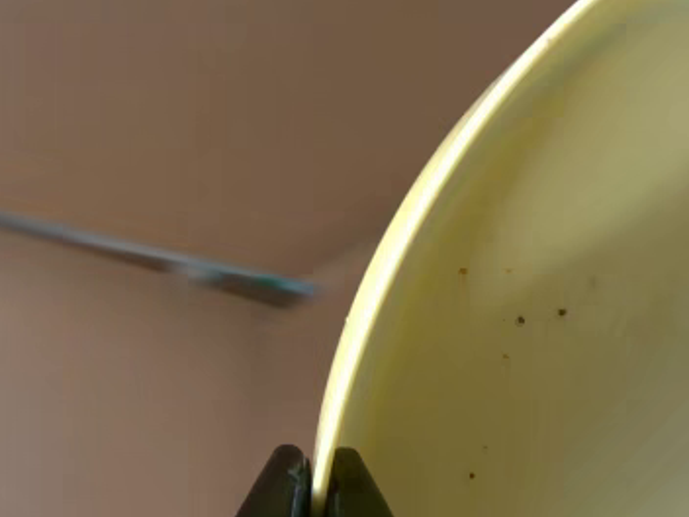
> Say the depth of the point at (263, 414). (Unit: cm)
approx. 92.6 cm
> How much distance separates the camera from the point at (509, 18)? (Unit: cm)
approx. 47.4 cm
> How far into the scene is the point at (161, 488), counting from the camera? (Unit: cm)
approx. 85.8 cm
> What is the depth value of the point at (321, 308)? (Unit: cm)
approx. 85.7 cm
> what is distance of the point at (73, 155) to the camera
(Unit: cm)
approx. 67.0 cm
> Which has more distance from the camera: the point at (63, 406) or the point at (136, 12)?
the point at (63, 406)
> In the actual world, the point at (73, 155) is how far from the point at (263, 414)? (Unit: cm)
approx. 45.8 cm
